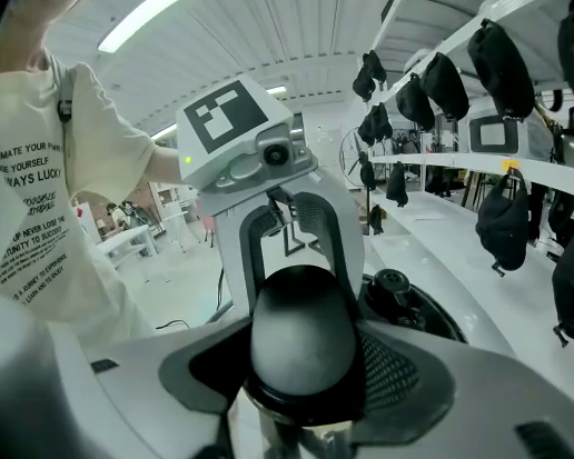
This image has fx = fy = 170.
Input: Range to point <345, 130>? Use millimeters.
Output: 3874
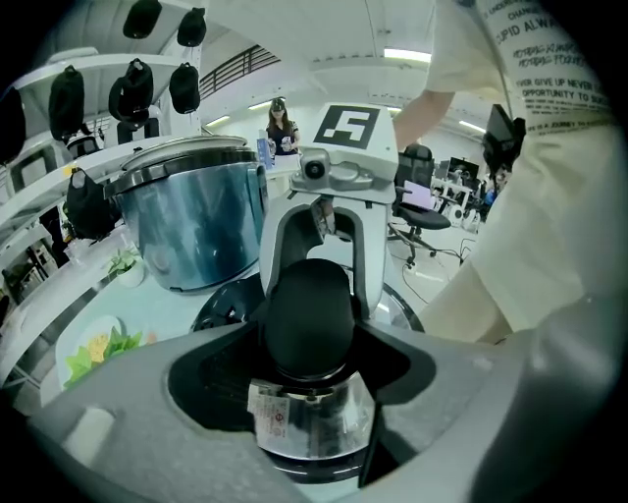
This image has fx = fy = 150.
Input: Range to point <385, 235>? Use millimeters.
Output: 110
